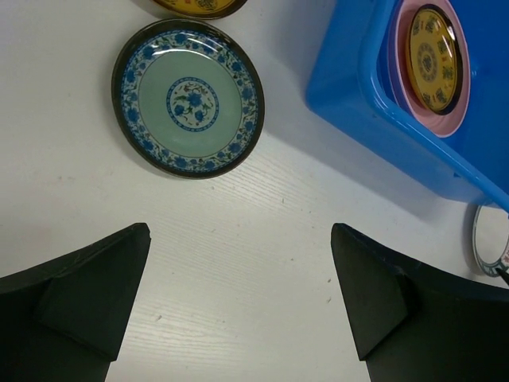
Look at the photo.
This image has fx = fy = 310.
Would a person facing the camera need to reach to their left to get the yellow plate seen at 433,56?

yes

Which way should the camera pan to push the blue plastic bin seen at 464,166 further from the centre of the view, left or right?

left

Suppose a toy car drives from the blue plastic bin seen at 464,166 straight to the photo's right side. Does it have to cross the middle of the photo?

no

